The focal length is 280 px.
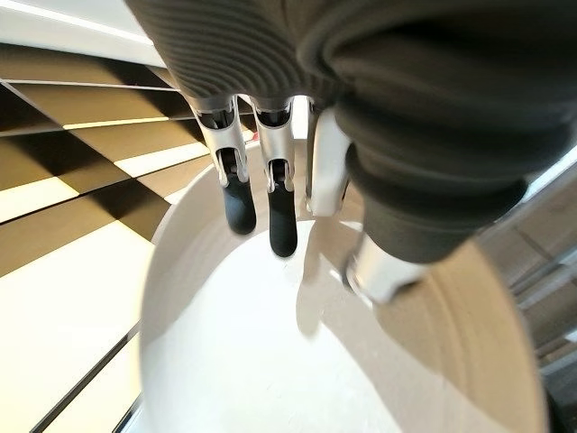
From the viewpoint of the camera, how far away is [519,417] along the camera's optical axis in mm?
95

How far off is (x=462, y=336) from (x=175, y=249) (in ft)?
0.423

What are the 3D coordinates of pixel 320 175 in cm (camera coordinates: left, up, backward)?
(-1.1, 2.3, -11.2)

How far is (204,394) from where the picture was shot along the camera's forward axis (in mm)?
113

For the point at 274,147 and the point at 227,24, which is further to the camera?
the point at 274,147

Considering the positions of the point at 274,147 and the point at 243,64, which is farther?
the point at 274,147

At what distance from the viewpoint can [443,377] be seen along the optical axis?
0.123 meters

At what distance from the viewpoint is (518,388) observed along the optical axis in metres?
0.098

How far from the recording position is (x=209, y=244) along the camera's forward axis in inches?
6.17

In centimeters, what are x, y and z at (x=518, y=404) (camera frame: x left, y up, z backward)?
(-7.8, -6.0, -9.7)

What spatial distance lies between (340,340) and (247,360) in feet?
0.160

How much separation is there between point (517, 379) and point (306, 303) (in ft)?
0.300

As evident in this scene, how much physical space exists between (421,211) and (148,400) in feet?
0.320

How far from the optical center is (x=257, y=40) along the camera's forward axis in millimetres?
65

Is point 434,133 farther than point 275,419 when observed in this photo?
No

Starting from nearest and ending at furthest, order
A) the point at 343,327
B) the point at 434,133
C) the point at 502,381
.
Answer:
the point at 434,133 → the point at 502,381 → the point at 343,327

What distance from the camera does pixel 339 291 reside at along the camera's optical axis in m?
0.154

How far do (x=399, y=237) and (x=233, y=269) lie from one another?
0.099 metres

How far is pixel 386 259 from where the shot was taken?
91mm

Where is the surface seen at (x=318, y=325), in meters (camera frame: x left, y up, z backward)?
(-0.013, -0.048, -0.147)

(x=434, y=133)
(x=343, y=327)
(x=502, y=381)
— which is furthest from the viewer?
(x=343, y=327)

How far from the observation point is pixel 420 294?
0.132 metres

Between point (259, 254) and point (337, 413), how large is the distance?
87 mm
